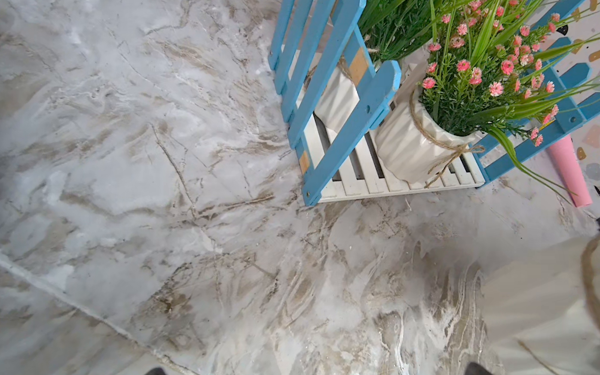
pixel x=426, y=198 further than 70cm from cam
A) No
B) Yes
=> A
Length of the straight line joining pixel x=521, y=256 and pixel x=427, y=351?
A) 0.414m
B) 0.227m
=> B
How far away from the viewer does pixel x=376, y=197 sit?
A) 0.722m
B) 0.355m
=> B
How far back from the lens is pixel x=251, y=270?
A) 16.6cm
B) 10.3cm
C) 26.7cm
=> C
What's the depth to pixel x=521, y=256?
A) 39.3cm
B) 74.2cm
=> A
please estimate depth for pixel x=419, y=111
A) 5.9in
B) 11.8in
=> B
